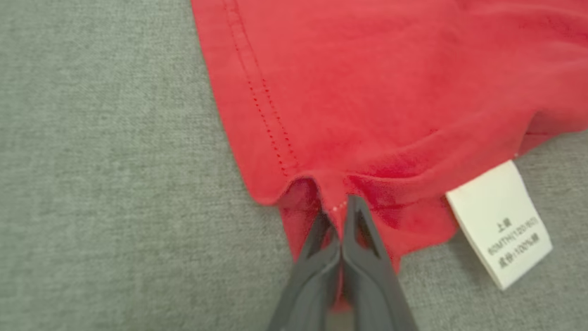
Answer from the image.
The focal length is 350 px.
1. Let me know the depth of the point at (476, 261). Tell me briefly.
The depth of the point at (476, 261) is 3.9 inches.
2. camera to the point at (74, 186) distance pls
Answer in a sentence.
The distance from the camera to the point at (74, 186) comes out to 4.1 inches.
3. How far away does the point at (510, 36) sit from the point where this was shot? Answer in a sentence.
The z-distance from the camera to the point at (510, 36) is 5.8 inches.
